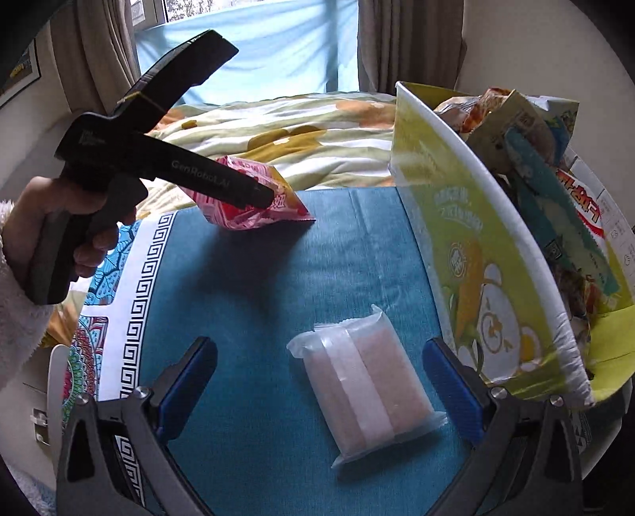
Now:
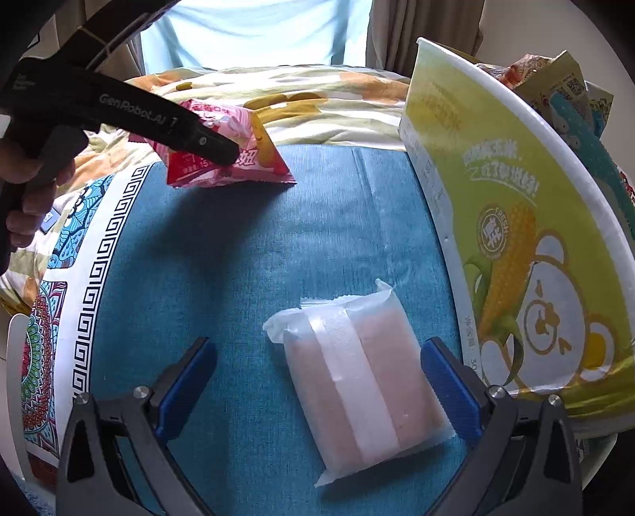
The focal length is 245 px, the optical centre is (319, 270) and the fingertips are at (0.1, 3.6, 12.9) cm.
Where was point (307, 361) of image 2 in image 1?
[321, 370]
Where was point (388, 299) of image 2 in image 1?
[380, 320]
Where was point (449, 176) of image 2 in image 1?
[427, 214]
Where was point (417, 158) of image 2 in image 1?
[404, 195]
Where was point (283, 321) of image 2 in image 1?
[301, 341]
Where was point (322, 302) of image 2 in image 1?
[330, 325]
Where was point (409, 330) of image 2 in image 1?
[397, 343]
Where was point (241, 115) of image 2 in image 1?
[265, 170]
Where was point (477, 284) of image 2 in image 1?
[451, 302]
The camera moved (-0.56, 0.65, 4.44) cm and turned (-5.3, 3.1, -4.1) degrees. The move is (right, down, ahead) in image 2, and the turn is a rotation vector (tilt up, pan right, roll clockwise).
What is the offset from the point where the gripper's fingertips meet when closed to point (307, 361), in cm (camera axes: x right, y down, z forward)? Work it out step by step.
Match in image 1: (321, 370)
Lens distortion: too large to triangulate
Estimated depth: about 10.7 cm
Right of the camera: about -0.5 cm
Down from the camera: about 4.2 cm
From the fingertips = (right, down, depth) - fingertips = (-0.5, 4.2, 10.7) - (0.1, 3.6, 12.9) = (-0.6, 0.6, -2.2) cm
If I closed now, would that point be between the fingertips? yes
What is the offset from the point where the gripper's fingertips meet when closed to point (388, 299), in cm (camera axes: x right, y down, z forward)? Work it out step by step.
Match in image 1: (380, 320)
Lens distortion: small
Without the rotation = (380, 320) rotated by (5.3, -3.1, 4.1) degrees = (362, 300)
Shift in x = 362 - 388 = -26 px
Pixels from centre = 362 - 319 = 43 px
Depth = (focal length * move right - pixels from centre * move ahead) / shift = (245 * (-0.56) - 43 * 4.44) / (-26) = (-137.2 - 190.92) / (-26) = -328.12 / (-26) = 12.6 cm
Right of the camera: about 3.7 cm
Down from the camera: about 1.5 cm
From the fingertips = (right, down, depth) - fingertips = (3.7, 1.5, 12.6) - (0.1, 3.6, 12.9) = (3.6, -2.1, -0.3) cm
If I closed now, would that point be between the fingertips? no
